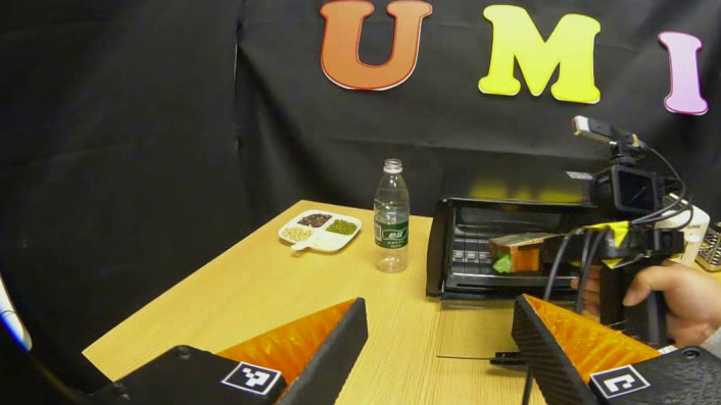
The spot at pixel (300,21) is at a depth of 73.8 centimetres.
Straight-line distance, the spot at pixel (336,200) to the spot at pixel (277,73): 42.2 centimetres.
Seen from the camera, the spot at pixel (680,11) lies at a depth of 41.1 centimetres.
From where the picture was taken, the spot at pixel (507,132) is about 73.0 centimetres away.
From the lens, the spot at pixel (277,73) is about 80.1 centimetres away.
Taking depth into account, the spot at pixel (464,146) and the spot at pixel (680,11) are 82.9 centimetres apart.
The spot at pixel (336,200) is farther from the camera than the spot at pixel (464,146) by 13.4 centimetres.
